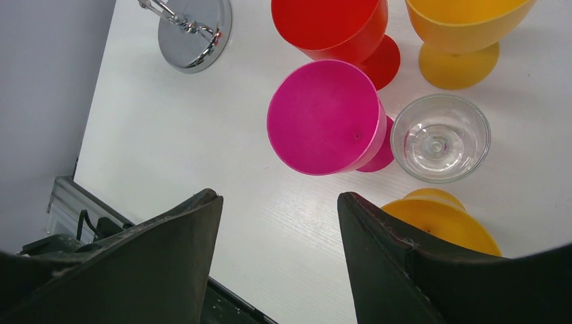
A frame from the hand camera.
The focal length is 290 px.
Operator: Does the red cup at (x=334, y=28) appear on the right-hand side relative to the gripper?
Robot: Yes
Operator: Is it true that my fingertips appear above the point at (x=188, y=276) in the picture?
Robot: Yes.
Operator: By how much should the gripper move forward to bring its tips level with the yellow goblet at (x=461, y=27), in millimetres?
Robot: Projected onto the approach axis, the distance from the fingertips to the yellow goblet at (x=461, y=27) comes to 88 millimetres.
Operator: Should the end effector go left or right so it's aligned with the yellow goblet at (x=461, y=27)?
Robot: From the hand's current position, the yellow goblet at (x=461, y=27) is to the right.
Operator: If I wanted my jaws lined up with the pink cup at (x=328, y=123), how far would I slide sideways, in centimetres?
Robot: The lateral move that lines the hand up with the pink cup at (x=328, y=123) is 4.5 centimetres right.
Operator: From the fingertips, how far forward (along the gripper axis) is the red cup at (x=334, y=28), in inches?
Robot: Moving straight along its axis, the tool tip reaches the level of the red cup at (x=334, y=28) after 5.4 inches.
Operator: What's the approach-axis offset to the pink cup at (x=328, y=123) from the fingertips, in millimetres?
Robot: Along the tool axis, the pink cup at (x=328, y=123) sits beyond the tool tip by 122 millimetres.
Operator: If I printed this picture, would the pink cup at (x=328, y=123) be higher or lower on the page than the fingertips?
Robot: In the picture, the pink cup at (x=328, y=123) appears higher than the fingertips.
